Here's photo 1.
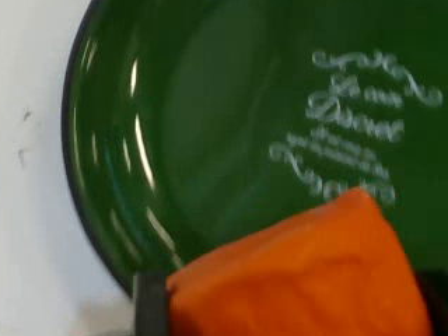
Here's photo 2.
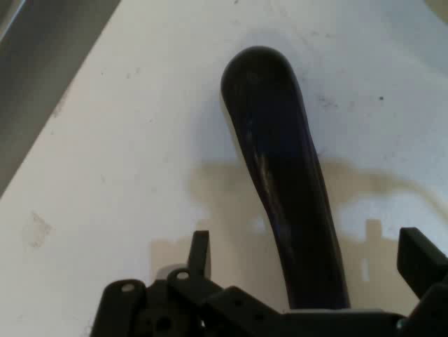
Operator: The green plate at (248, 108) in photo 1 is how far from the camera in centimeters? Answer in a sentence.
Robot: That's 36.3cm.
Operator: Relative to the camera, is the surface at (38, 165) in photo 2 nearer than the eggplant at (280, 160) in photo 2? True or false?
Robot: False
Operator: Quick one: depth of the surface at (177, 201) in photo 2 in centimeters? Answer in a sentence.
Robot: The depth is 26.5cm.
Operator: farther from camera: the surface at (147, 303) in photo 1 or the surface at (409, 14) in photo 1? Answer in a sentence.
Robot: It's the surface at (409, 14) in photo 1.
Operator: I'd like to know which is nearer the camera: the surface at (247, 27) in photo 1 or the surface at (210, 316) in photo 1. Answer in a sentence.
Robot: The surface at (210, 316) in photo 1 is closest.
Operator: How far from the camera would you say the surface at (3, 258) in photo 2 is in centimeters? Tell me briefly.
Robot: About 29.4cm.
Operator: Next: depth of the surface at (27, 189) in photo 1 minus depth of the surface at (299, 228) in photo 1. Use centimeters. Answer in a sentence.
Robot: It's 19.5cm deeper.
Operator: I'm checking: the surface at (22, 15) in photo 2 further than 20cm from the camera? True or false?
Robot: True
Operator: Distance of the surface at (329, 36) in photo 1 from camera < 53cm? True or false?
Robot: True
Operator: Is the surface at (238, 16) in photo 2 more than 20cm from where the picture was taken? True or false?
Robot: True
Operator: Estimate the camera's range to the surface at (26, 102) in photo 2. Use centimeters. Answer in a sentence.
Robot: I'd say 30.8cm.
